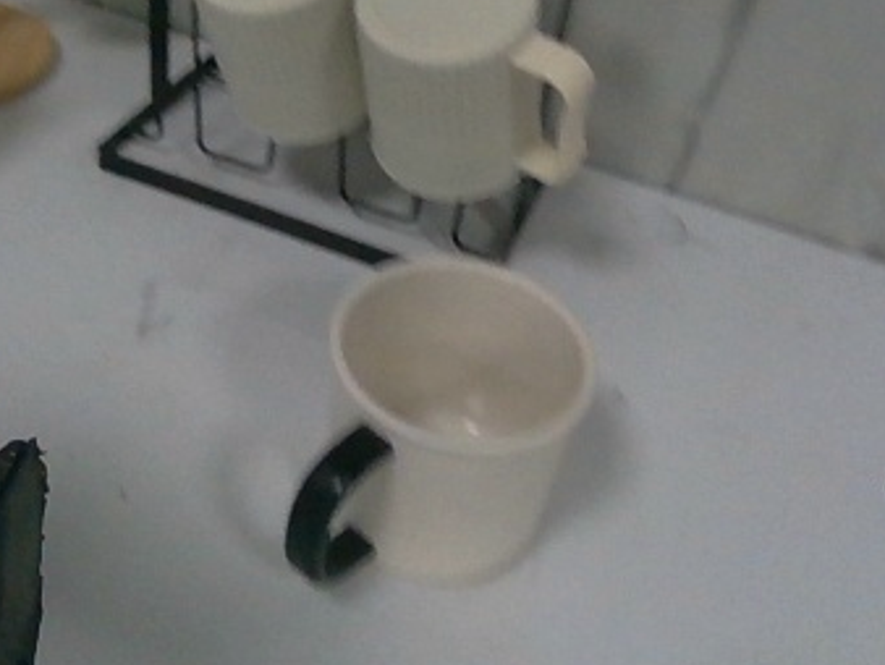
the cup at (462,367) est. width	7.4 cm
the cup at (462,367) size along longest axis	12.0 cm
